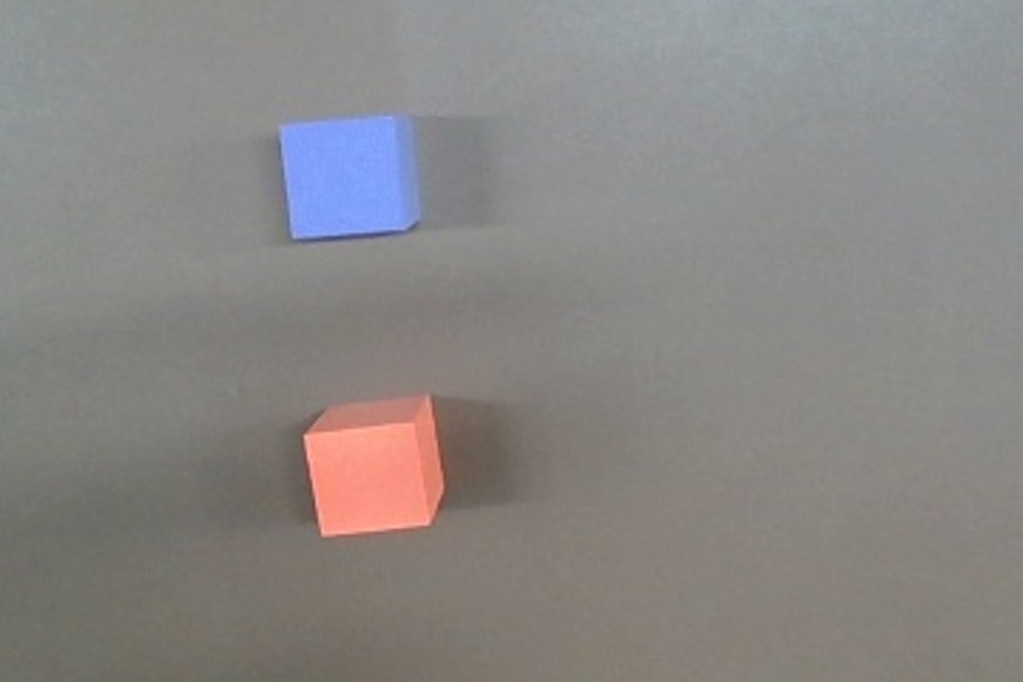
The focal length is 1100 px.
### how wide the blue block @ (350, 169) is?
6.8 cm

### Find the distance between the blue block @ (350, 169) and the orange block @ (376, 453).
15.5 cm

